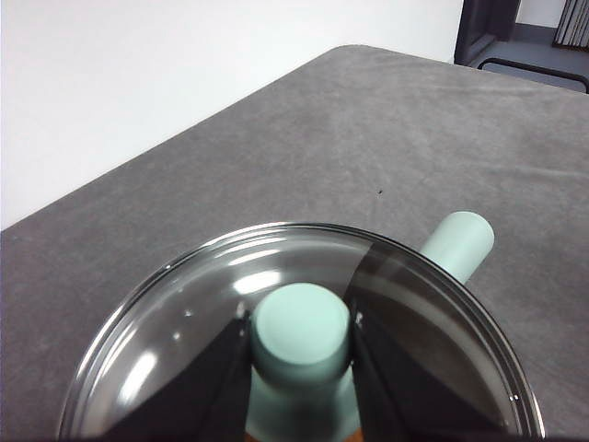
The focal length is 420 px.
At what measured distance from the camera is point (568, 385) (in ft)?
0.960

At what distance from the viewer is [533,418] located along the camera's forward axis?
0.139 metres

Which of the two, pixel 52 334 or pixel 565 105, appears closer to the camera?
pixel 52 334

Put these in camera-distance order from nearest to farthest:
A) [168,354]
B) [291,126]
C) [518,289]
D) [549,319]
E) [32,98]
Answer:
[168,354] < [549,319] < [518,289] < [32,98] < [291,126]

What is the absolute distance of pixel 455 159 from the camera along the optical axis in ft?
1.637

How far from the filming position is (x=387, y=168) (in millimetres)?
489

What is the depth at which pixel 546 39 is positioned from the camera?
2721mm

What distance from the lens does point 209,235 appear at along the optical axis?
0.417 metres

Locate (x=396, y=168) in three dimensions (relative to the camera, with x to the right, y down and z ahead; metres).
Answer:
(0.111, -0.063, 0.490)

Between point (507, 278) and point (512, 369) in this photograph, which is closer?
point (512, 369)

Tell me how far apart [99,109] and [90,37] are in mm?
74

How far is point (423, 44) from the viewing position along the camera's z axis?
3.477ft

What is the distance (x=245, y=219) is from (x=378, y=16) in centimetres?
62.0

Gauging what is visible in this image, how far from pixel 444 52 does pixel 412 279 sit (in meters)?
1.168

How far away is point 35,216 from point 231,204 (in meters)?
0.209

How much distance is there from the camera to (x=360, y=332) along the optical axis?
0.334ft

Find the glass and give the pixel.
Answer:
[176, 322]

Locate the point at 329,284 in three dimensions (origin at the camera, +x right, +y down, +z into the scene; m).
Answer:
(0.013, 0.030, 0.198)
